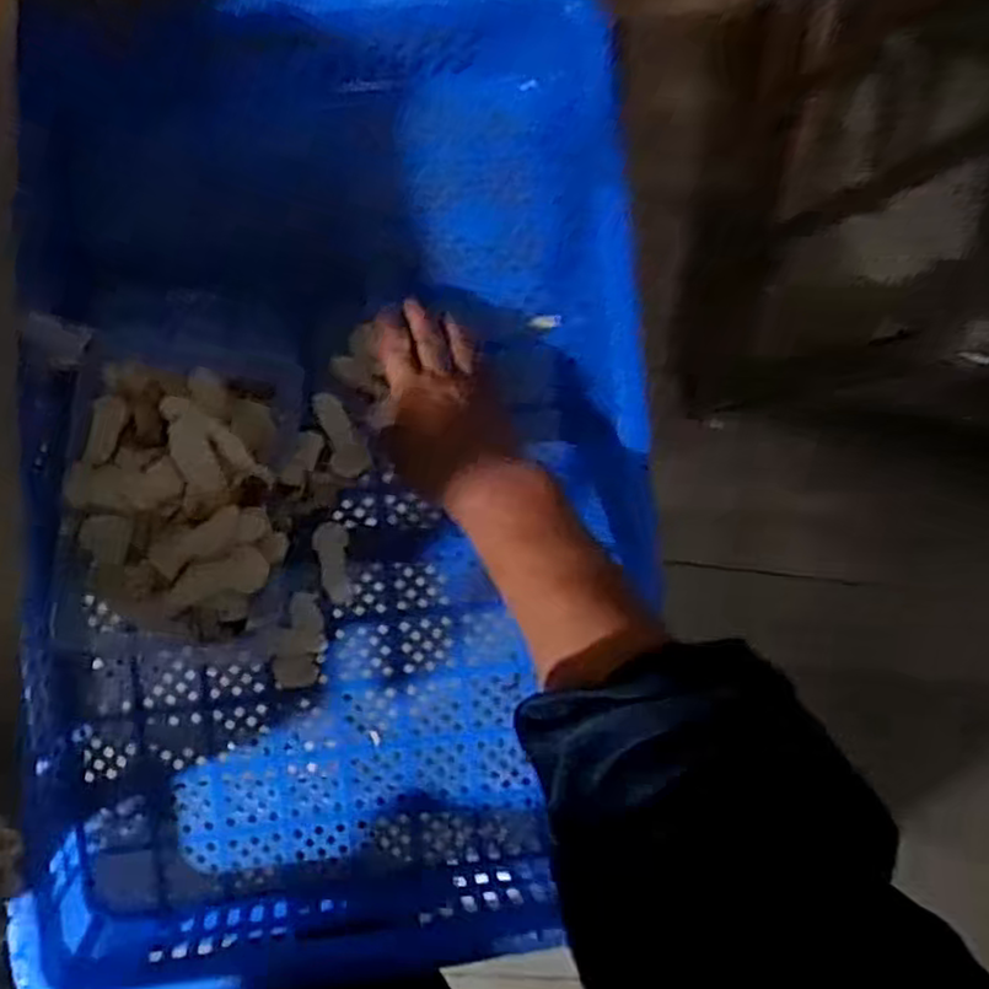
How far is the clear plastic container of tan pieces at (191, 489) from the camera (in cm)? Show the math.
Edges: (177, 359), (177, 638)
Actual span ~ 18.3 cm
Span in pixels = 638 - 359 = 279 px
Focal length ~ 860 px
Depth = focal length * actual span / span in pixels = 860 * 18.3 / 279 = 56.4 cm
